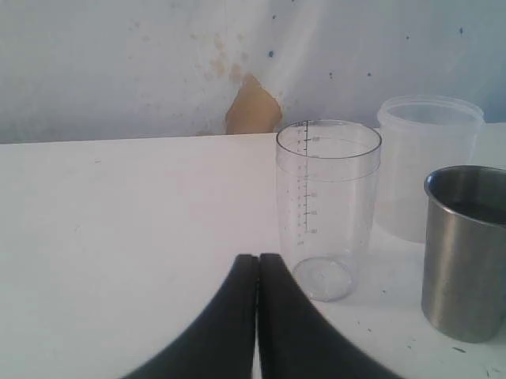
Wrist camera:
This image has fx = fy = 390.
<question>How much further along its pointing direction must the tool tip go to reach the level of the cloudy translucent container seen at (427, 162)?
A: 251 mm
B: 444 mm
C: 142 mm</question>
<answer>A</answer>
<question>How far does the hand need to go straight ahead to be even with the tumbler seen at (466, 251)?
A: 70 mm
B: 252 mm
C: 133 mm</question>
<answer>C</answer>
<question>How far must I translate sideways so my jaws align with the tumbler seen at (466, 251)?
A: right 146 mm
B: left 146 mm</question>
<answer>A</answer>
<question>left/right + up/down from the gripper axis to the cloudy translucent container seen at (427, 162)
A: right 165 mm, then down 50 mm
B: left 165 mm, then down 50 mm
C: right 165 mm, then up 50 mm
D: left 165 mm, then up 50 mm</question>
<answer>A</answer>
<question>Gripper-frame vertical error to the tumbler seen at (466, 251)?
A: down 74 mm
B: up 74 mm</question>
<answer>A</answer>
